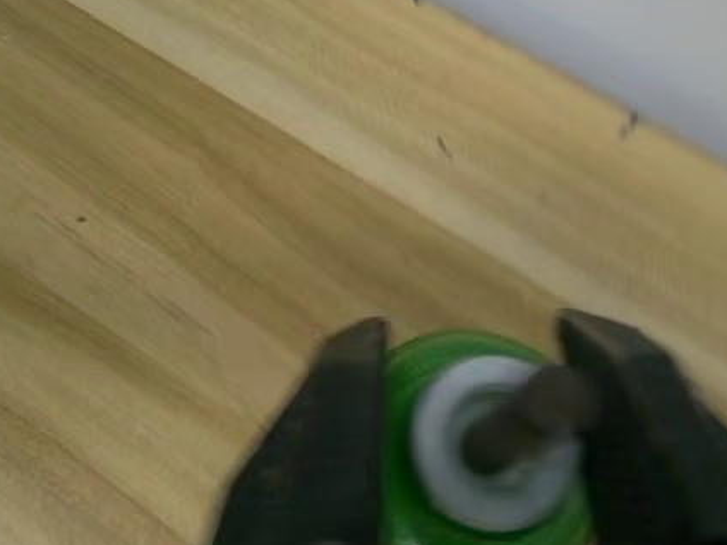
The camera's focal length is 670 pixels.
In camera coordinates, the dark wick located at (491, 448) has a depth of 76 millimetres.
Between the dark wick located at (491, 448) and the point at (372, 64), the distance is 123 millimetres.
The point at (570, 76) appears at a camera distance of 176 millimetres.
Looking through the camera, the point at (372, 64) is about 174 millimetres away.
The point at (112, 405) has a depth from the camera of 139 millimetres.
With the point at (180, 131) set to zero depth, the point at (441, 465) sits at -84 millimetres.
